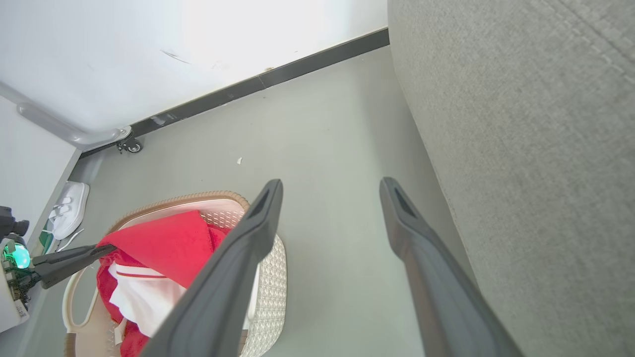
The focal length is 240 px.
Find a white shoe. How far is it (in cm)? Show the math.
Position in the image: (67, 208)
Edge pixels: (55, 239), (83, 183)
Size in the image = √((83 − 55)² + (239 − 183)²) = 63 px
True size ≈ 17.0 cm
Distance from the camera = focal length × true size ÷ size in the image = 240 × 17.0 ÷ 63 = 64.8 cm
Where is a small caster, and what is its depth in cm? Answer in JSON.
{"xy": [131, 148], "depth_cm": 71.0}
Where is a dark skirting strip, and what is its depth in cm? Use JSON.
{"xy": [278, 77], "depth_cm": 65.3}
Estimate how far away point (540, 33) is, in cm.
10.6
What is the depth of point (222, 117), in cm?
67.7
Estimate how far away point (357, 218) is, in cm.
42.1
